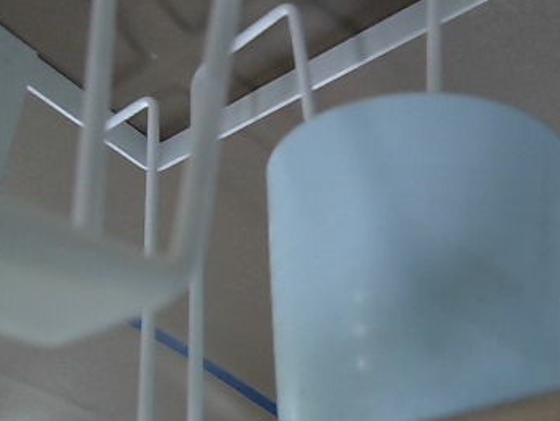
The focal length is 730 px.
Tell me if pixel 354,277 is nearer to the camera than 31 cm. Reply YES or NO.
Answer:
YES
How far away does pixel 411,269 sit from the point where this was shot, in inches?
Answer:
approximately 5.2 in
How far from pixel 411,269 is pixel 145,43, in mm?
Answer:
approximately 154 mm
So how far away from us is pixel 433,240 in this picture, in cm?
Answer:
approximately 13.2 cm
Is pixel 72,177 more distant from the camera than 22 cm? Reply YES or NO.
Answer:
YES
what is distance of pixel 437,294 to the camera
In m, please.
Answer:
approximately 0.130 m
